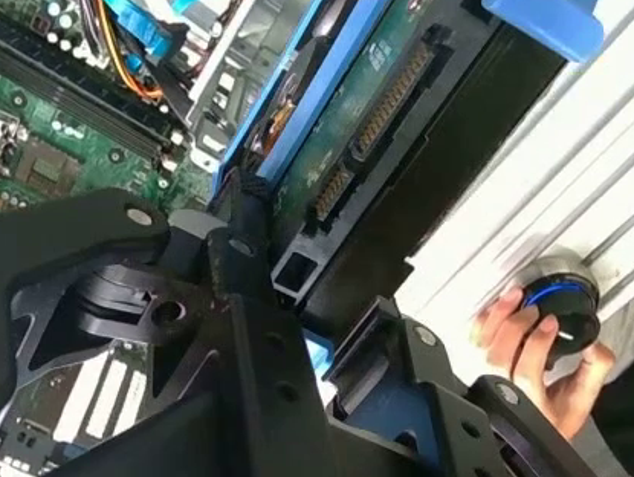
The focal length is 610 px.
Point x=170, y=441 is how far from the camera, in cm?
Point x=170, y=441 sits about 7.2 cm away.
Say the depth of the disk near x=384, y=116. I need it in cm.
Roughly 12.3 cm from the viewpoint.
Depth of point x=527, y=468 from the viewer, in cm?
10.9 cm.
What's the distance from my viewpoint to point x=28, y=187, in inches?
Maybe 17.1 in.
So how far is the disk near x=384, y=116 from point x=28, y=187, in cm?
Straight line: 38.5 cm.
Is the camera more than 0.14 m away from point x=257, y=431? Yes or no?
no
